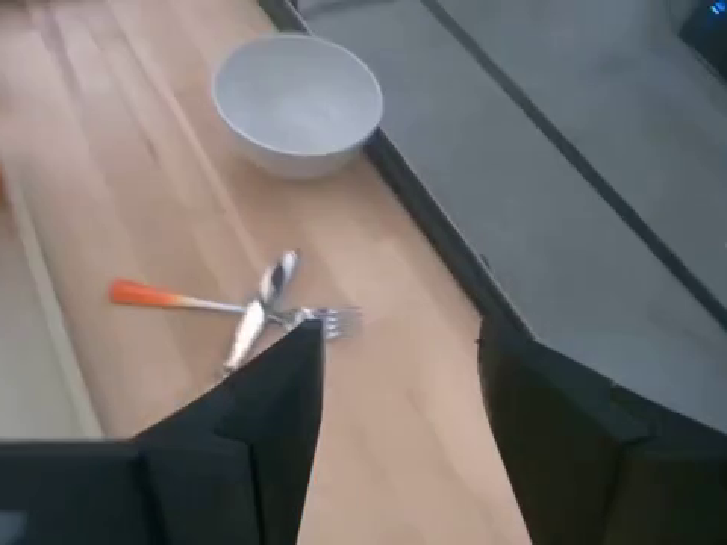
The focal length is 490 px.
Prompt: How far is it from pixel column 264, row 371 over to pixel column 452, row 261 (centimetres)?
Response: ~39 centimetres

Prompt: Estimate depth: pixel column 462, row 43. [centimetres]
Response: 210 centimetres, roughly.

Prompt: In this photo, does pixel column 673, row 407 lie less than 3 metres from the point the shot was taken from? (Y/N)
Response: Y.

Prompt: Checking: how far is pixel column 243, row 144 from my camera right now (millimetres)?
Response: Close to 413 millimetres.

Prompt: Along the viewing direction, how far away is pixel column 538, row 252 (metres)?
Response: 1.64 metres.

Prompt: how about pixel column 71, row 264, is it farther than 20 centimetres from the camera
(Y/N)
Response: Y.

